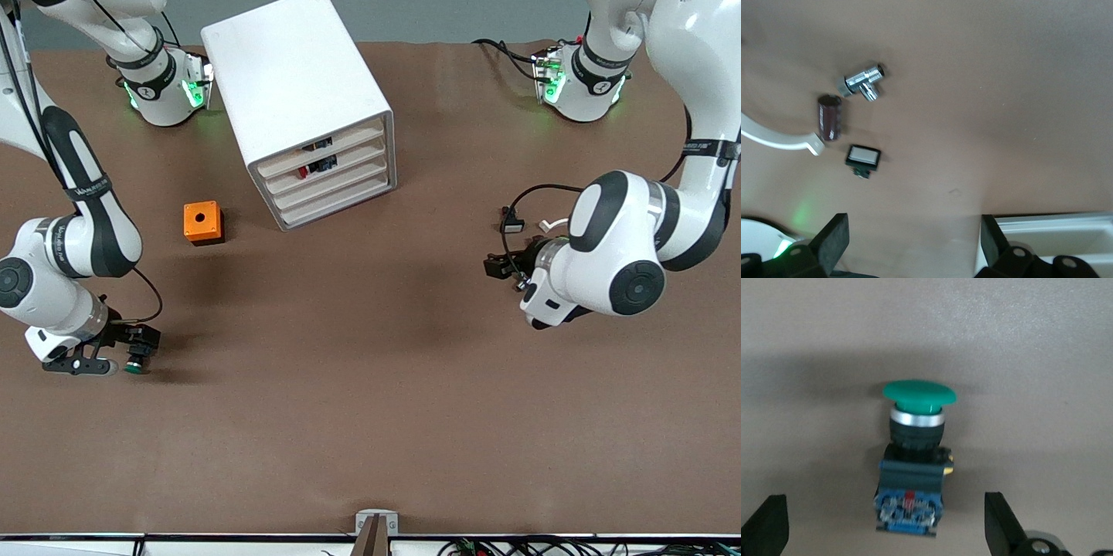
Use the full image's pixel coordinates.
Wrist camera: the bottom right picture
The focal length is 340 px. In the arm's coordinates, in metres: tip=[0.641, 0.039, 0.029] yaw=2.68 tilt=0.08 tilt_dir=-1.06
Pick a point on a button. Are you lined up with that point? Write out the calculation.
Button: pixel (915, 453)
Where the gripper would land: (888, 490)
Offset right in the image ≈ 0.014 m
Offset up in the image ≈ 0.019 m
Image right, in the arm's axes = (cos(yaw), sin(yaw)) = (cos(2.68), sin(2.68)) = (-0.895, 0.445)
Image up, in the arm's axes = (-sin(yaw), cos(yaw)) = (-0.445, -0.895)
Move = offset right × image right + offset up × image up = 0.014 × (-0.895, 0.445) + 0.019 × (-0.445, -0.895) = (-0.021, -0.011) m
Target = tip + move = (0.641, 0.039) + (-0.021, -0.011) = (0.620, 0.028) m
Length of the move = √((-0.021)² + (-0.011)²) = 0.024 m
Lined up (within 0.02 m)? 0.024 ≥ 0.02, so no
